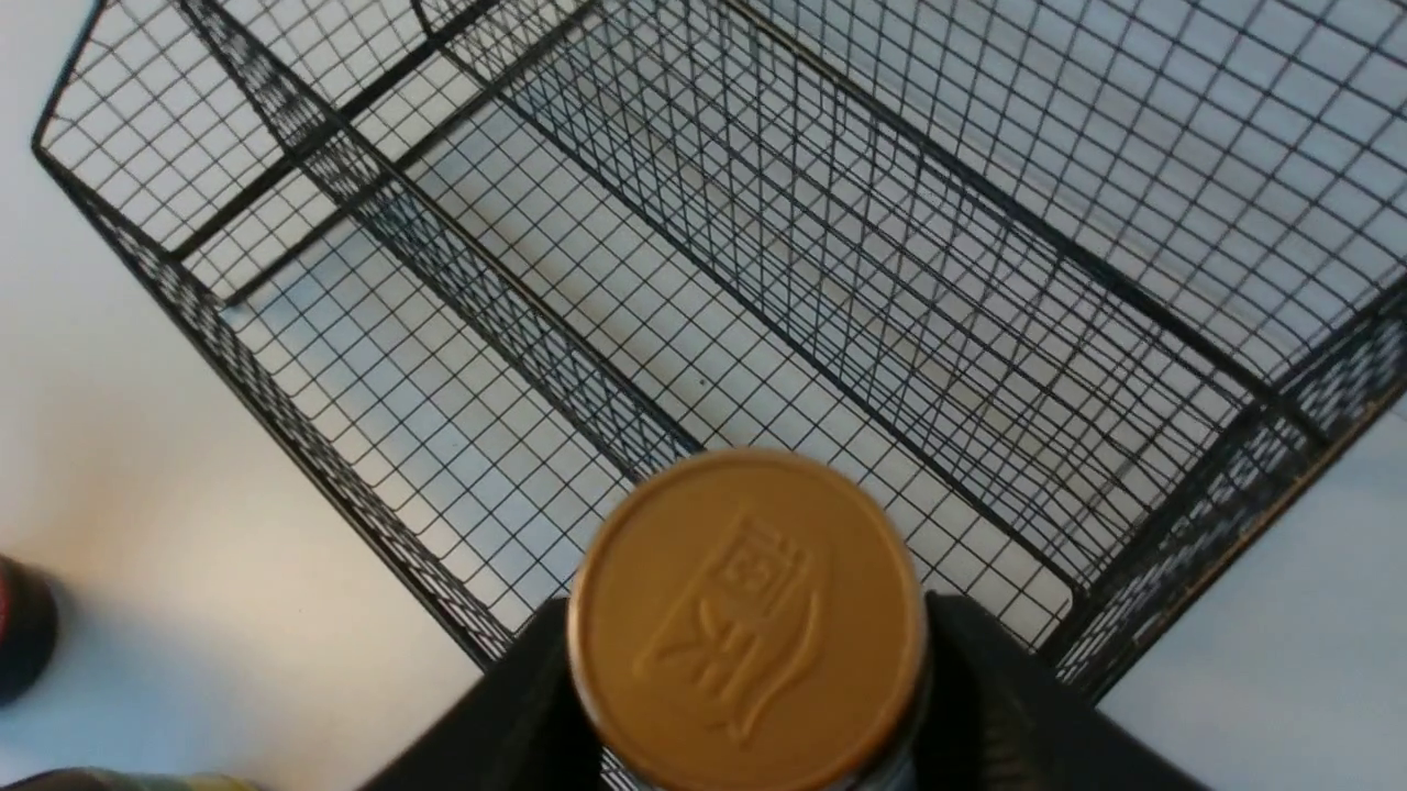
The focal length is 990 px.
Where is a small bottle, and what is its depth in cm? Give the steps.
Position in the image: (750, 624)
Edge pixels: (568, 620), (926, 620)
Size in the image = 926 − 568 = 358 px
True size ≈ 3.3 cm
Depth = focal length × true size / size in the image = 990 × 3.3 / 358 = 9.1 cm
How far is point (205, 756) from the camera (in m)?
0.39
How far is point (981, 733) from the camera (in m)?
0.09
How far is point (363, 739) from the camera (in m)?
0.38
